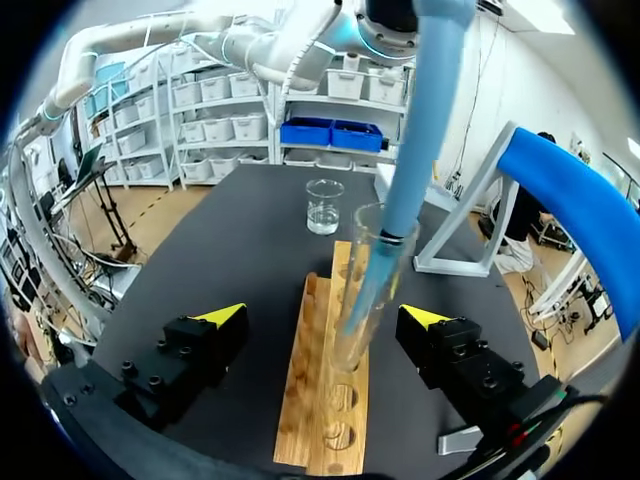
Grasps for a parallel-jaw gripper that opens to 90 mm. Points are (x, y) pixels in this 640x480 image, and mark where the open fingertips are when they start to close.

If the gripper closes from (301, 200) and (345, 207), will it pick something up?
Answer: Yes

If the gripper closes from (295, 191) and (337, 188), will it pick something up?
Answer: No

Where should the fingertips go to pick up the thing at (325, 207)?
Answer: [[300, 200], [347, 204]]

